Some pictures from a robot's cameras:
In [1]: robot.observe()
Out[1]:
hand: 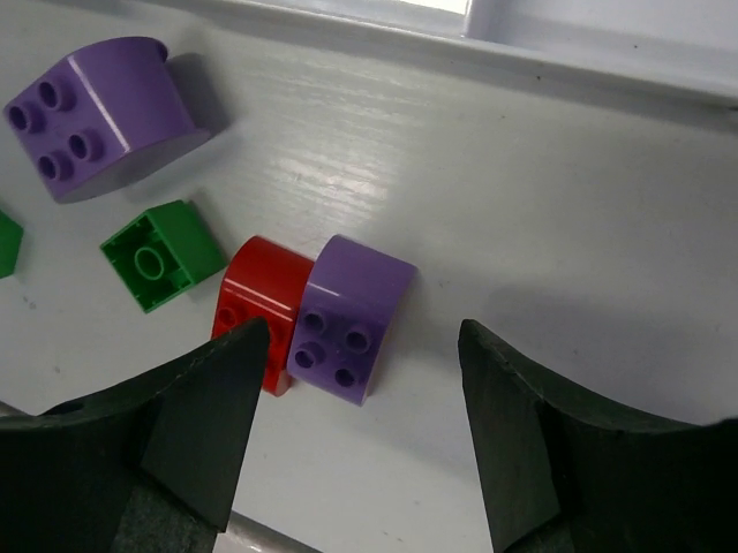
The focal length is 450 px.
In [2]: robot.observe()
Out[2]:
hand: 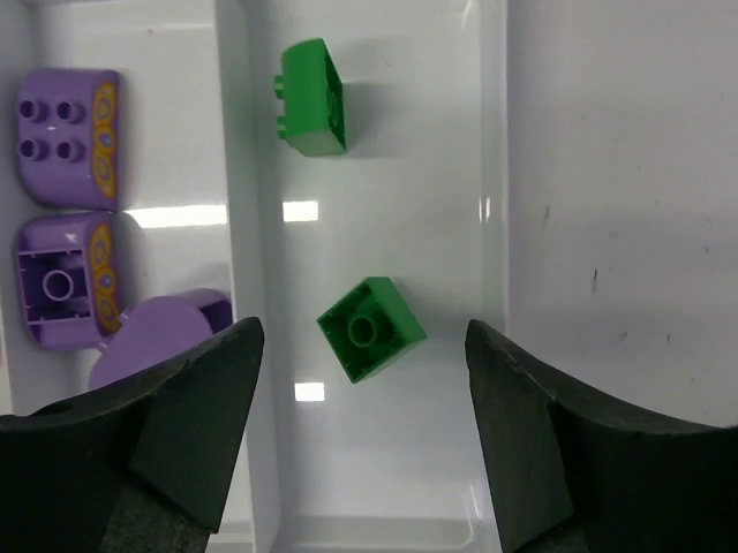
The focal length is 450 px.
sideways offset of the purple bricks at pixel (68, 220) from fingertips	129 mm to the left
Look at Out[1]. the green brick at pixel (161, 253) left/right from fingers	75 mm to the left
